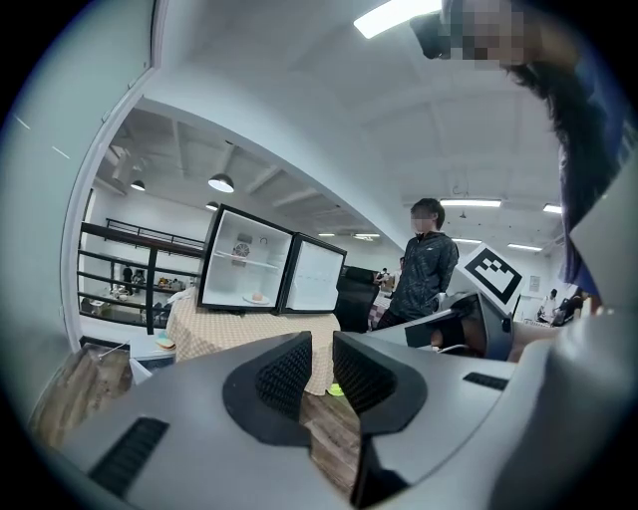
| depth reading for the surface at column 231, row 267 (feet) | 3 |
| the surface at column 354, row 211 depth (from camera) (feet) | 9 |
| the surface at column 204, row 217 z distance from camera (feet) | 15 |
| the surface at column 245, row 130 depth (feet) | 4 |
